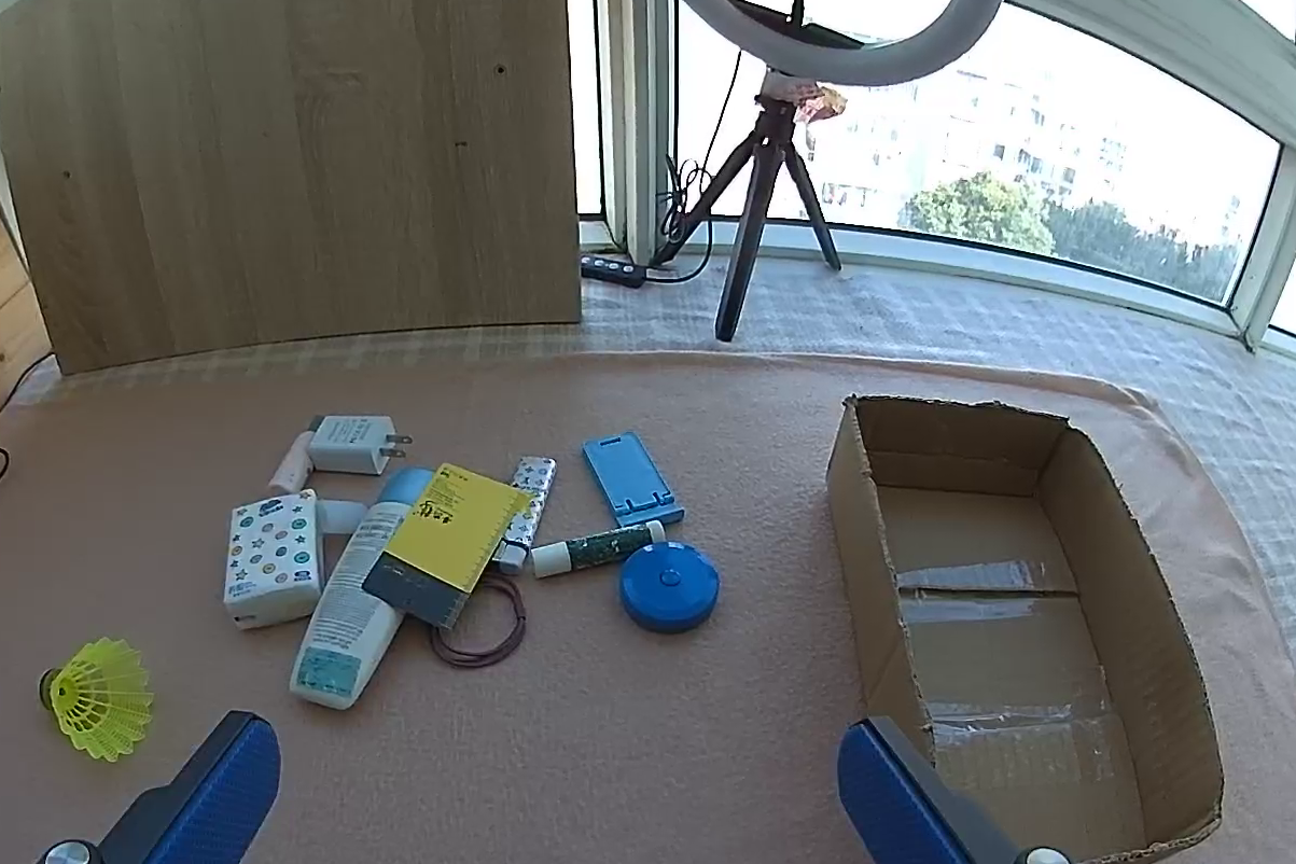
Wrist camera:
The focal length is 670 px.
Prompt: To tow the white charger over to the yellow shuttlecock, which way should the robot drag it, left or right?
Response: Left.

Prompt: If the photo were cut vertically halfway between the blue round tape measure and the yellow shuttlecock, would the blue round tape measure be on the right or left piece?
Response: Right.

Prompt: Rotate the picture so its right edge becomes the top. Is the white charger now above or below the blue round tape measure?
Response: Below.

Prompt: From the viewpoint of someone looking out from the camera, is the white tube on their right or left?
Response: Left.

